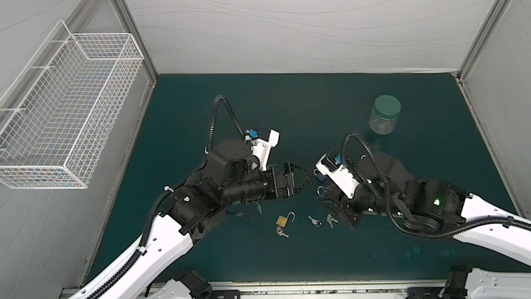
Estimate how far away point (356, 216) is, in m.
0.634
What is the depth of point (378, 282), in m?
0.798
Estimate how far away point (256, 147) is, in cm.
66.6
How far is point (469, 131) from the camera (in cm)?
109.6
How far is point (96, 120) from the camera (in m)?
0.641
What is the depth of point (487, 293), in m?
0.603
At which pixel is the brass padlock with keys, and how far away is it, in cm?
(281, 222), 87.5 cm
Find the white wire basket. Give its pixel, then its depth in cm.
(53, 125), 69.8 cm
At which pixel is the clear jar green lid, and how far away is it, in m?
(382, 119), 1.027 m
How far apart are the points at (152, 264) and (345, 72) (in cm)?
95.3
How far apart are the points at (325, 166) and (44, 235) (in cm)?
63.7
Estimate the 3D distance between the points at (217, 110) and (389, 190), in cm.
31.6
